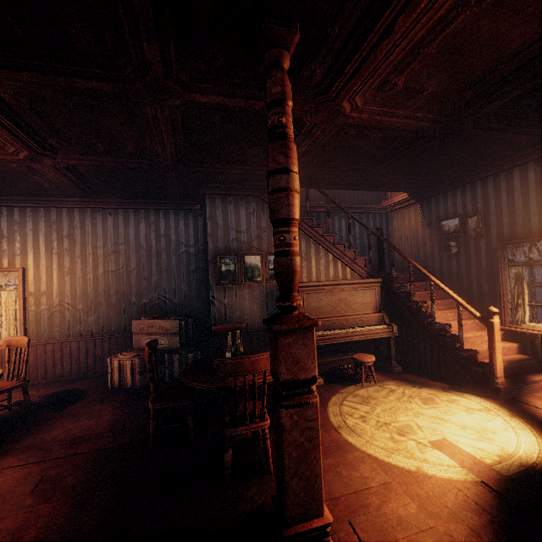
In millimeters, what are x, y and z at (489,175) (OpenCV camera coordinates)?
(4231, -1848, 5258)

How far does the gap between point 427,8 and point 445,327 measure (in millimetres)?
4801

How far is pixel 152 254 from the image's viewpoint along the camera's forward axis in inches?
254

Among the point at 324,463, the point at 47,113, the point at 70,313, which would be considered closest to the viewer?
the point at 324,463

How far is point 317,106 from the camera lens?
315 centimetres

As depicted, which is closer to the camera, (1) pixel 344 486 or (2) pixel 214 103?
(1) pixel 344 486

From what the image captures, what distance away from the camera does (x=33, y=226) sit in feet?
19.2

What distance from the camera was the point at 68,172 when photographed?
462 cm

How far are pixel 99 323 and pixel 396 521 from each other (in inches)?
249

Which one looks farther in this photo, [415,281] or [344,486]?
[415,281]

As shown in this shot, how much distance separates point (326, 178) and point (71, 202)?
5.58 meters

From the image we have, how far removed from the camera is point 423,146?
4.33m

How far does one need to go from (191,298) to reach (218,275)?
152 centimetres

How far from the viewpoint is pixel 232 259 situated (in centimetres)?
562

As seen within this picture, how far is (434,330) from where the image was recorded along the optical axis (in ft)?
16.8

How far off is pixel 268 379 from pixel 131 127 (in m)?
3.54

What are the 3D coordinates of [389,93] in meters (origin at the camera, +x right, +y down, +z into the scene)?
(1.31, -1.96, 2.99)

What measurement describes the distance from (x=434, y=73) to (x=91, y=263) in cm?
687

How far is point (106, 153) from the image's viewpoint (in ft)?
13.3

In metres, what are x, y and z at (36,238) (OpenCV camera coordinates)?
(-5.06, -0.70, 5.85)

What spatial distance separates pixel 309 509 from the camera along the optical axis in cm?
197

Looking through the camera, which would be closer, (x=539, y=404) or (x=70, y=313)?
(x=539, y=404)

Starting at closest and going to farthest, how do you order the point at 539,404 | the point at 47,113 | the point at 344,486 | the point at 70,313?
the point at 344,486
the point at 47,113
the point at 539,404
the point at 70,313
